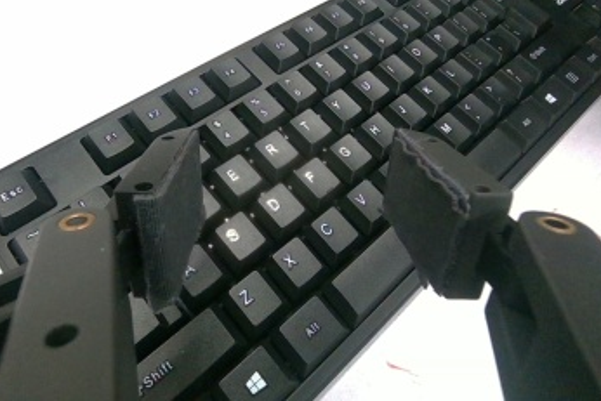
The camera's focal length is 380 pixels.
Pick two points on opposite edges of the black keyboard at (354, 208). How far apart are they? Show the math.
Actual size: about 13.0 cm
Opposite edges: (264, 34), (403, 302)
Size in the image = sqrt((403 - 264)^2 + (302 - 34)^2) = 302 px
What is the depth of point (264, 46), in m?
0.173
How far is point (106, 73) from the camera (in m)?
0.178
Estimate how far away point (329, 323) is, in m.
0.122
